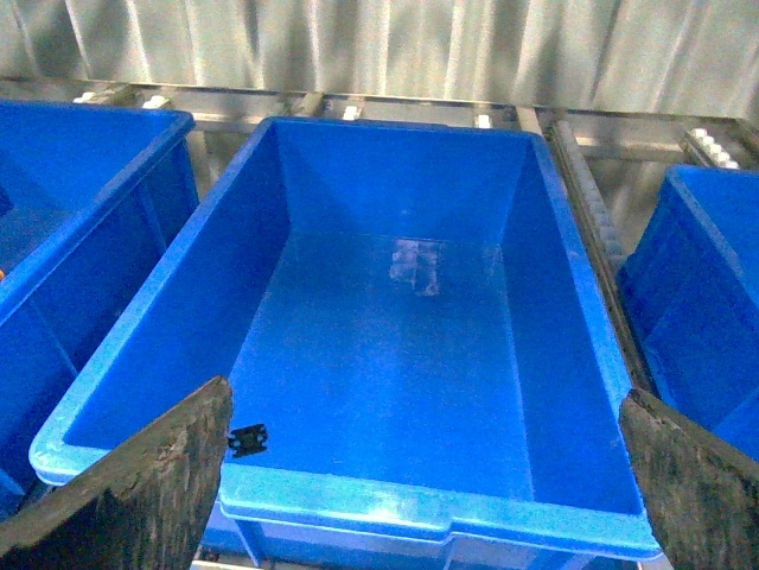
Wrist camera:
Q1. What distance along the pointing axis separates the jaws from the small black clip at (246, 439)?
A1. 23.8 centimeters

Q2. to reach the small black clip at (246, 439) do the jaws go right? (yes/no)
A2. no

